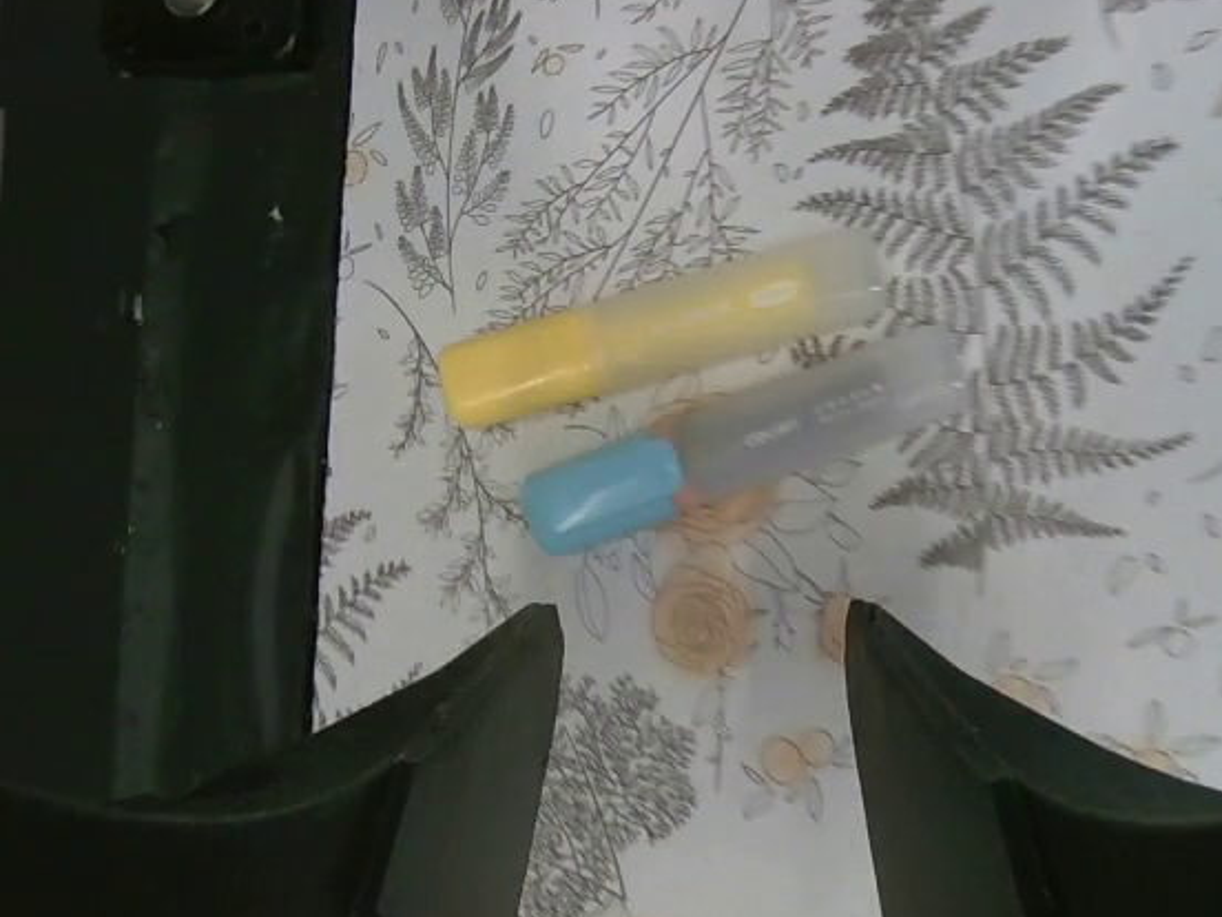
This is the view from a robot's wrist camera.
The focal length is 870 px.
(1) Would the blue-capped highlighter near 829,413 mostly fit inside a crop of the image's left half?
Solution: no
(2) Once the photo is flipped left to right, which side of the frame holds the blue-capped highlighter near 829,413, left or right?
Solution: left
